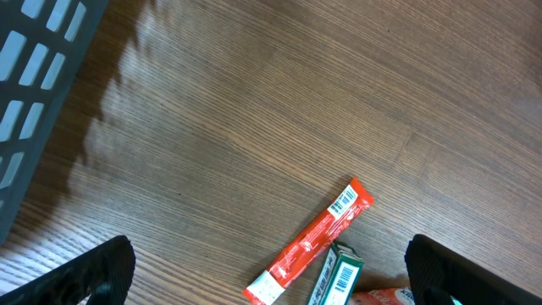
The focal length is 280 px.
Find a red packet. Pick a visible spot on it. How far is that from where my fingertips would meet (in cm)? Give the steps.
Where the fingertips would meet: at (268, 250), depth ≈ 9.5 cm
Red packet: at (354, 200), depth ≈ 27.1 cm
Ahead = object depth − fingertip depth = 27.1 − 9.5 = 17.6 cm
Right of the fingertips ≈ 8.3 cm
Down from the fingertips ≈ 1.3 cm
Distance = √(ahead² + right² + down²) = √(17.6² + 8.3² + 1.3²) = 19.5 cm
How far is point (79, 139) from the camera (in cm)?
23.6
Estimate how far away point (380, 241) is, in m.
0.288
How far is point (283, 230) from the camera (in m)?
0.271
